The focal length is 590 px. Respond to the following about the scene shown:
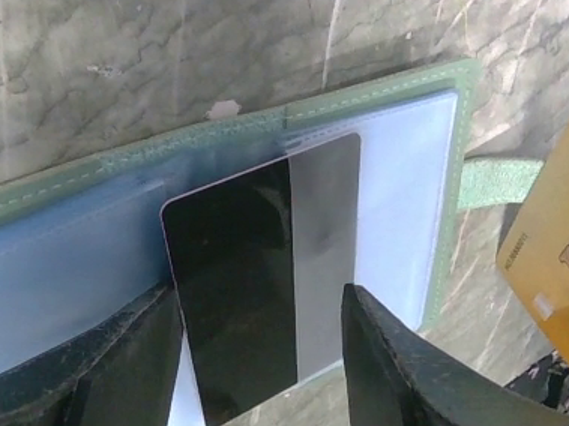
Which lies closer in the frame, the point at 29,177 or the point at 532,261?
the point at 29,177

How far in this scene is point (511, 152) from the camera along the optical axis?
0.682 feet

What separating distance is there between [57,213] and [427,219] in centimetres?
11.8

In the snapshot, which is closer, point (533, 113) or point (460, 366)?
point (460, 366)

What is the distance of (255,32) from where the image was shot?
0.132 metres

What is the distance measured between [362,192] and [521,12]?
0.238ft

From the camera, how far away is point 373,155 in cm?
16.6

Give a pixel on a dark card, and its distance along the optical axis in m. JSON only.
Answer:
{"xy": [255, 281], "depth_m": 0.155}

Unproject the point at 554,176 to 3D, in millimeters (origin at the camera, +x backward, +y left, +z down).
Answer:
(-191, -88, -12)

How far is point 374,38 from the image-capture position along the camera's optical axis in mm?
151

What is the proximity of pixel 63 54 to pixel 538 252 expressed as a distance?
6.76 inches

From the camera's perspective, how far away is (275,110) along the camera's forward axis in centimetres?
14.5

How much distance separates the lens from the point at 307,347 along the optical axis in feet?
0.601

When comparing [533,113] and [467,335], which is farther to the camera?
[467,335]

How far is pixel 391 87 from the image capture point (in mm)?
162

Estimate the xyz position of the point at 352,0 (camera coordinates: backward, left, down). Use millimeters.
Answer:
(-142, -16, -51)

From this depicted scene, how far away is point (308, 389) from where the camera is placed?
215 millimetres

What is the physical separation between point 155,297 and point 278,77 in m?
0.059
